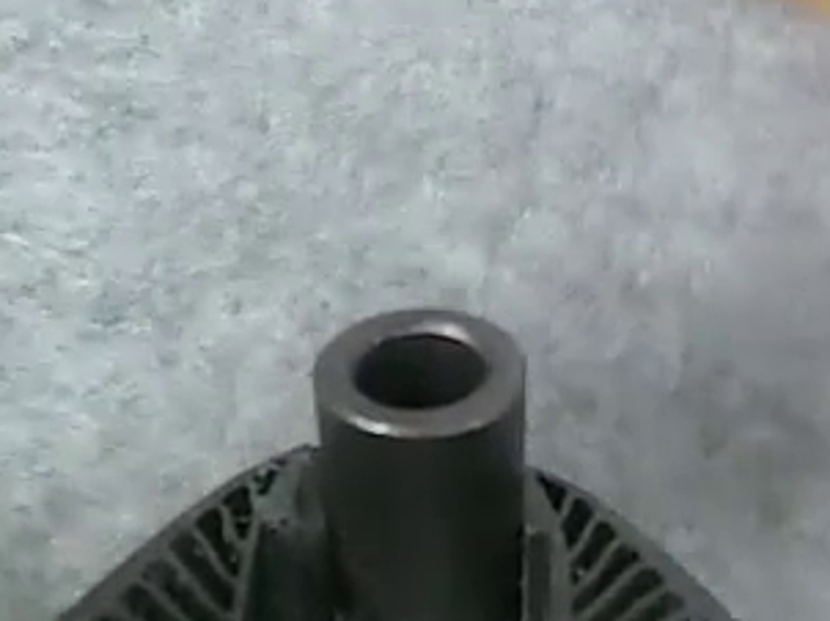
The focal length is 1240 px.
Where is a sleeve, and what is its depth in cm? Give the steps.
Location: (416, 498)
Endpoints: (322, 514), (523, 504)
Apparent span = sqrt((523 - 322)**2 + (514 - 504)**2) = 201 px
True span ~ 1.9 cm
Distance from the camera = focal length * true span / apparent span = 1240 * 1.9 / 201 = 11.7 cm
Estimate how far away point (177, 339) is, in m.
0.284
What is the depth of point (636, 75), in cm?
32.6
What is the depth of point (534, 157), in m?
0.311
